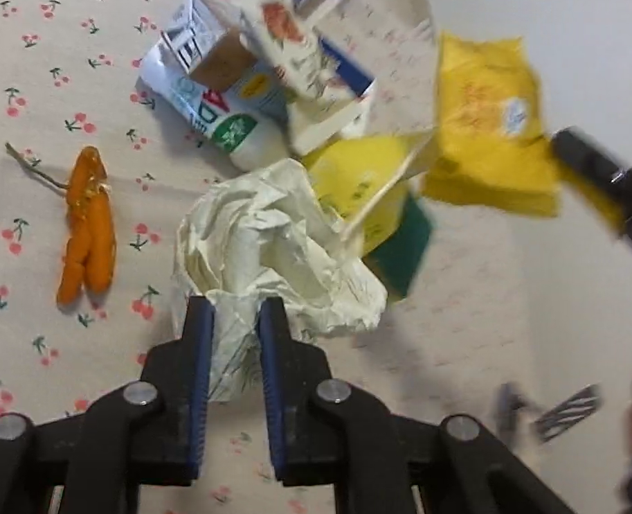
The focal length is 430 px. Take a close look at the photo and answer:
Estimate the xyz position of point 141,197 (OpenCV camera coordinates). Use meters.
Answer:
(-0.093, -0.031, 0.214)

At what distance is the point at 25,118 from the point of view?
17.8cm

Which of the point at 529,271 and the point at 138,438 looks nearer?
the point at 138,438

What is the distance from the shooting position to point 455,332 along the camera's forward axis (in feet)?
1.309

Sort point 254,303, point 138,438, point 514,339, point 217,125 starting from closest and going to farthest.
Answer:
point 138,438 < point 254,303 < point 217,125 < point 514,339

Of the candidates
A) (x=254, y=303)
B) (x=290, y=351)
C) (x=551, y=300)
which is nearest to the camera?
(x=290, y=351)

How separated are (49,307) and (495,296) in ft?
1.511

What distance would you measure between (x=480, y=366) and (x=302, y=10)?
0.377m

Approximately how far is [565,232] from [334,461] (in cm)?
89.1

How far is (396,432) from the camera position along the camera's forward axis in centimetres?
7.5

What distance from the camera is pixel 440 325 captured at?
38.2 centimetres

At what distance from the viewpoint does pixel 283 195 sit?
142mm

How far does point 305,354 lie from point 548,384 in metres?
0.781

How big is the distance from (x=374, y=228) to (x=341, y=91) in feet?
0.301

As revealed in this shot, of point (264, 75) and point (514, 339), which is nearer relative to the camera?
point (264, 75)

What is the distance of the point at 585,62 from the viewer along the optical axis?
0.850 m

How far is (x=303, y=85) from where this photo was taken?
0.218 metres

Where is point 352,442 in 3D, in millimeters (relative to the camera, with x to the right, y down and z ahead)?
(8, 34, 72)

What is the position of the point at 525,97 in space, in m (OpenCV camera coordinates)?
(0.121, -0.082, 0.205)

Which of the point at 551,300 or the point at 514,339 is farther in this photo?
the point at 551,300

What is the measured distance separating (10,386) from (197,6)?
0.713ft

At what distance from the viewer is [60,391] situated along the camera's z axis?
0.165 m

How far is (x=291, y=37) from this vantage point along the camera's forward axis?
215 millimetres
